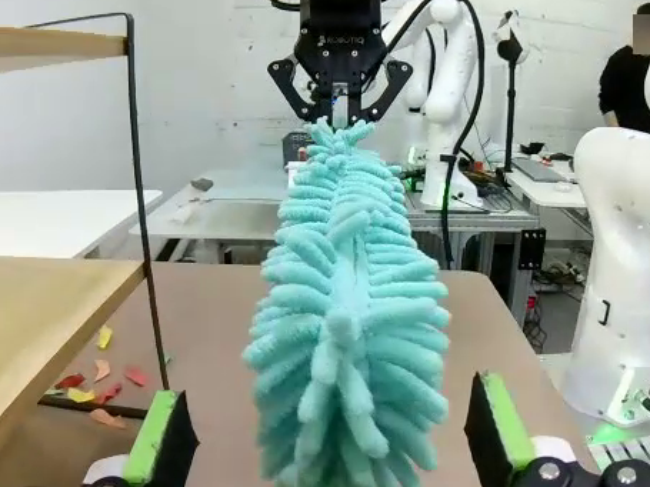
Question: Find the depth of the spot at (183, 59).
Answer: Approximately 3.124 metres

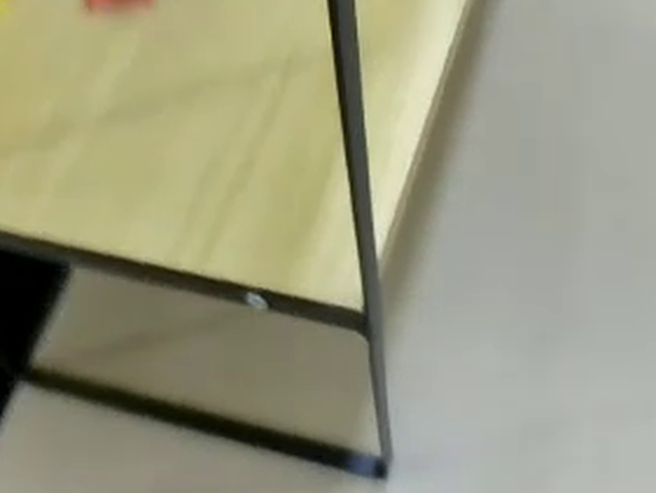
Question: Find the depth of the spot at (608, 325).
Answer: Approximately 0.425 metres

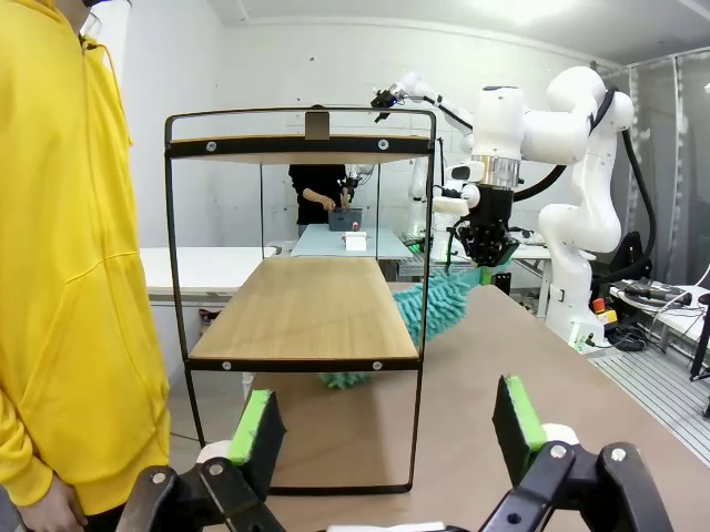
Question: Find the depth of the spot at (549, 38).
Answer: Approximately 3.076 metres

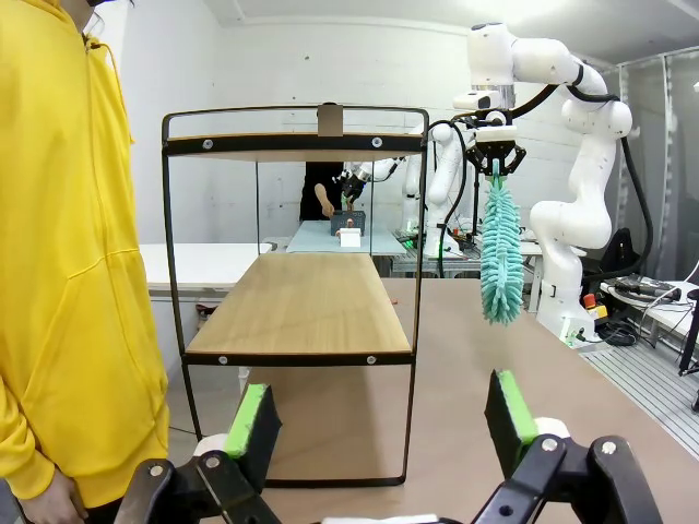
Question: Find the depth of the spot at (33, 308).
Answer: Approximately 0.313 metres

